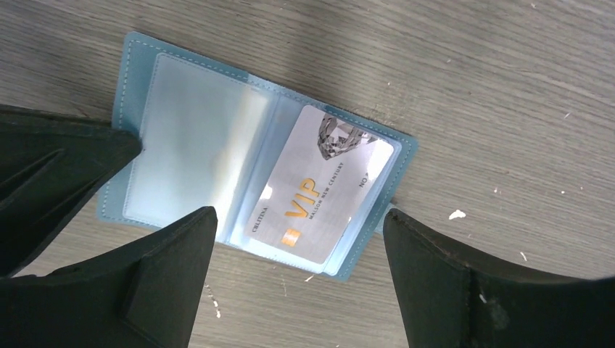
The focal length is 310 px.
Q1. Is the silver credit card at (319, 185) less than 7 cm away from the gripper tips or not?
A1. Yep.

